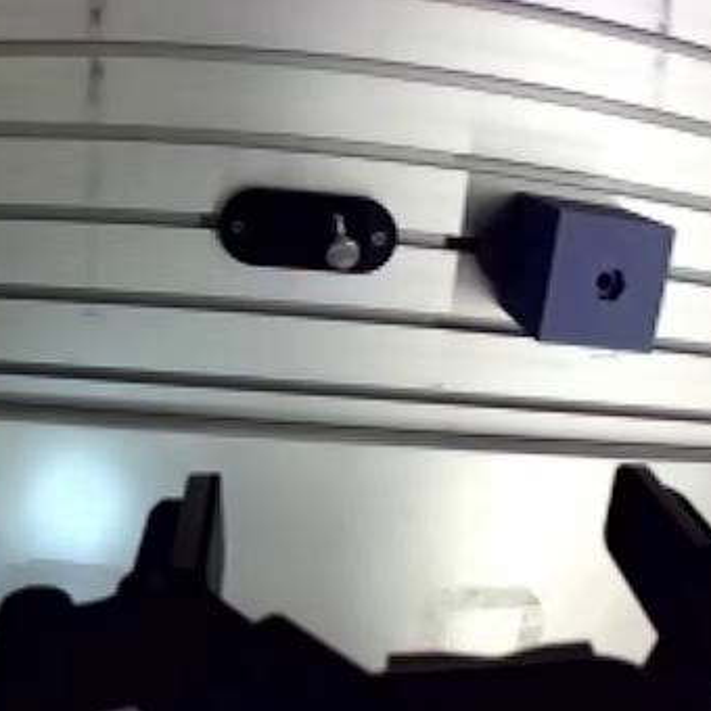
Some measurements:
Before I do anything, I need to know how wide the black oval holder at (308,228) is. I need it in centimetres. 4.5 cm.
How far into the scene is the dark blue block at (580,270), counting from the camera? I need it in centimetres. 41.1 cm.
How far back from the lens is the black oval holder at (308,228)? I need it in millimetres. 456 mm.
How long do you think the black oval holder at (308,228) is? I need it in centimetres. 10.8 cm.
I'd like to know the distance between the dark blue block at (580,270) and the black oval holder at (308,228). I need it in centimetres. 15.6 cm.
